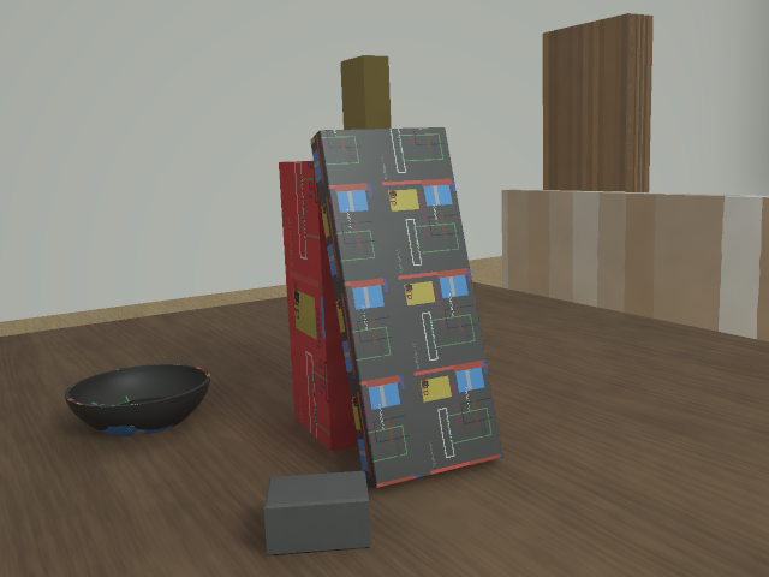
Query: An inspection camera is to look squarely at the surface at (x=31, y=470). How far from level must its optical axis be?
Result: 90°
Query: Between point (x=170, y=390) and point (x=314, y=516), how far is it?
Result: 24.9 centimeters
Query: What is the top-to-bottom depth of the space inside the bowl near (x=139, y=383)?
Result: 2.1 centimeters
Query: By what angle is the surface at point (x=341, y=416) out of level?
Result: 90°
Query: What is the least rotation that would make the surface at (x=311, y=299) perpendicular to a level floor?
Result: 0°
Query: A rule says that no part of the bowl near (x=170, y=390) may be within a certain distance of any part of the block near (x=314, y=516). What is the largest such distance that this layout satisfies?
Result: 14.0 centimeters
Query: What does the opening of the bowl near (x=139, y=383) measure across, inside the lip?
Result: 8.9 centimeters
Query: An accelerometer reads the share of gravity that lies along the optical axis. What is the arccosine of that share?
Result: 80°
